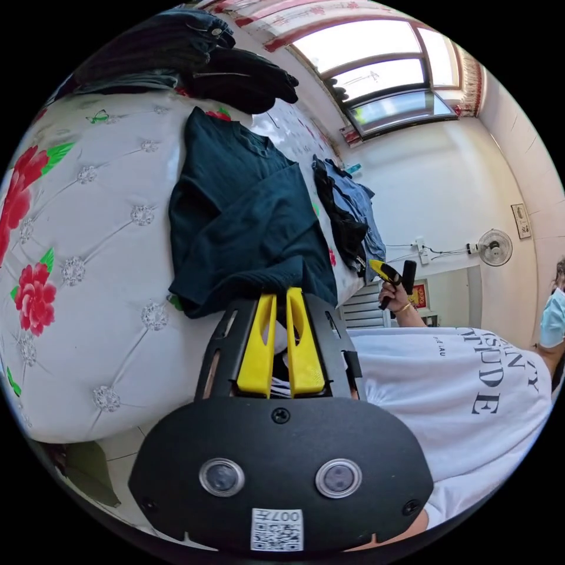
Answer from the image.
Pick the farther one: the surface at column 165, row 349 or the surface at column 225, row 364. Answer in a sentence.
Between the surface at column 165, row 349 and the surface at column 225, row 364, the object deeper in the scene is the surface at column 165, row 349.
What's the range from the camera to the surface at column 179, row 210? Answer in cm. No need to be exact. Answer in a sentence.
The depth of the surface at column 179, row 210 is 18 cm.
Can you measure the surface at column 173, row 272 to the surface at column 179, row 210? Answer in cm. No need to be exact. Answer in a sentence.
Measured in 3D, the distance from the surface at column 173, row 272 to the surface at column 179, row 210 is 9 cm.
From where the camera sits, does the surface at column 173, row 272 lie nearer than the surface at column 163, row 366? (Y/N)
N.
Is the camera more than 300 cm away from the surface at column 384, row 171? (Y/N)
N.
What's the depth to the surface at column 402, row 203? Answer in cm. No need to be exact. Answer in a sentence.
The distance from the camera to the surface at column 402, row 203 comes out to 143 cm.
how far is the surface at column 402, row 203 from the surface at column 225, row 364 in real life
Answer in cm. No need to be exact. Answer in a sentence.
The distance separating the surface at column 225, row 364 and the surface at column 402, row 203 is roughly 215 cm.
